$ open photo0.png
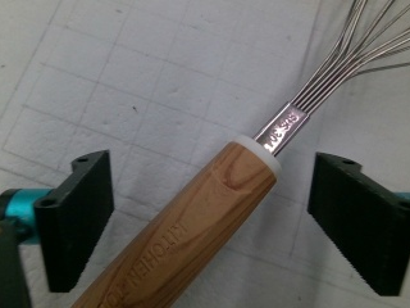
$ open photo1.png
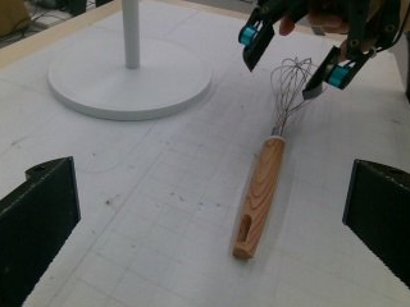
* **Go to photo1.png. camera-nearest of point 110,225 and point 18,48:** point 110,225
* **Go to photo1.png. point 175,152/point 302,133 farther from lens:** point 302,133
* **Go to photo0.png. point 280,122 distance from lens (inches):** 4.6
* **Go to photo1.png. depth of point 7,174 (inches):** 8.8
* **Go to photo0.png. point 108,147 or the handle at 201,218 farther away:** point 108,147
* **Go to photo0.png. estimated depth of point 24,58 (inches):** 4.4
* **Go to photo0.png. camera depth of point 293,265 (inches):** 4.2
